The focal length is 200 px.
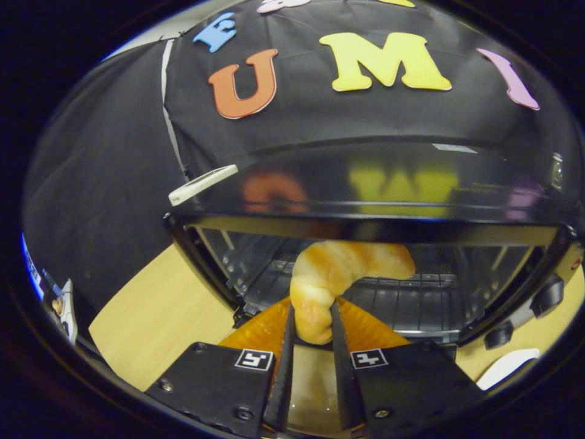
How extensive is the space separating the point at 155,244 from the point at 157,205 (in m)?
0.201

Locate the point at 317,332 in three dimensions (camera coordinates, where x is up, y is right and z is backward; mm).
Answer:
(-82, 14, -106)

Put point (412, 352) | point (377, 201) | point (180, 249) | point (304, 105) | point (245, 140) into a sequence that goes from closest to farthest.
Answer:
1. point (412, 352)
2. point (377, 201)
3. point (180, 249)
4. point (304, 105)
5. point (245, 140)

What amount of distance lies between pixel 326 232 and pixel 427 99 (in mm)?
593

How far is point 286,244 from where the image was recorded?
0.835 ft

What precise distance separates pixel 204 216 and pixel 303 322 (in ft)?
0.344

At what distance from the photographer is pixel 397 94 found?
1.269 ft

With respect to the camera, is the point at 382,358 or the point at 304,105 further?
the point at 304,105

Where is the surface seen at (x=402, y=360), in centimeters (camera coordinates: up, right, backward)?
(-6.7, 4.4, -5.2)

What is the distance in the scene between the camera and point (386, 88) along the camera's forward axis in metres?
0.389

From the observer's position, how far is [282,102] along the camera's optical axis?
511 mm

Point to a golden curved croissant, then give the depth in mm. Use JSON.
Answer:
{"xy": [334, 274], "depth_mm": 126}

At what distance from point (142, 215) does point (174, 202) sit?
0.448 metres

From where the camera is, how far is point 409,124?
40.5 centimetres

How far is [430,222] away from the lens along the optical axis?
7.0 centimetres

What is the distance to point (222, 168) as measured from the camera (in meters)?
0.547

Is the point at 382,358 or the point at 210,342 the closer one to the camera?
the point at 382,358

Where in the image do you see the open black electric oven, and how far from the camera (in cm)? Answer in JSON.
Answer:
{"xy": [383, 202], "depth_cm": 8.9}

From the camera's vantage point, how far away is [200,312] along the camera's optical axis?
252 mm
